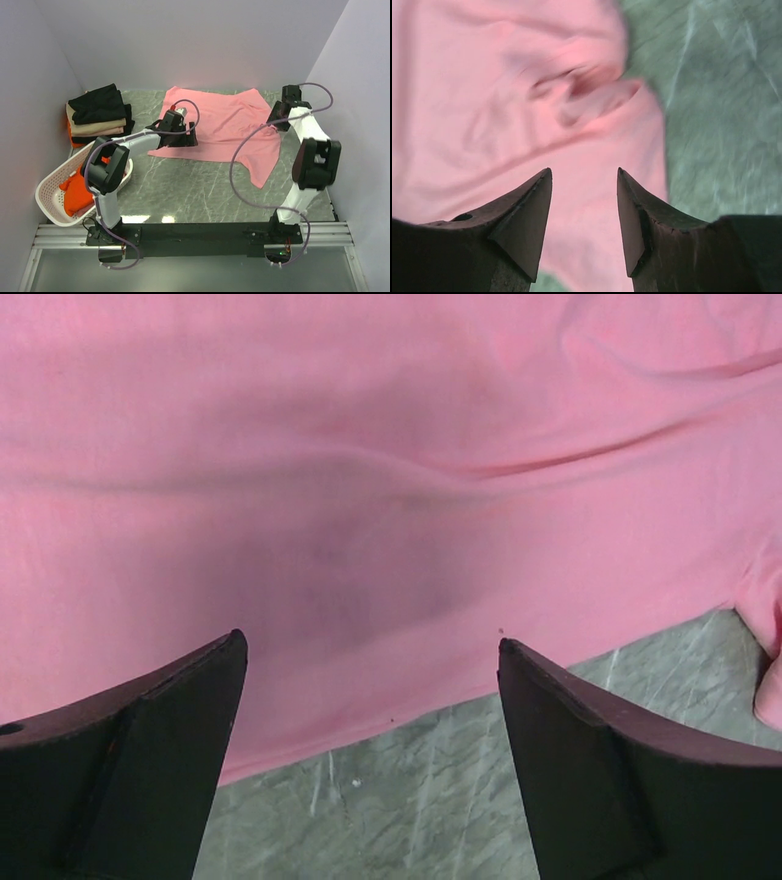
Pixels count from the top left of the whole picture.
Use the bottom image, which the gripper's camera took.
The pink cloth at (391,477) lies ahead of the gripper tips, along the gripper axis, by 6.7 cm.
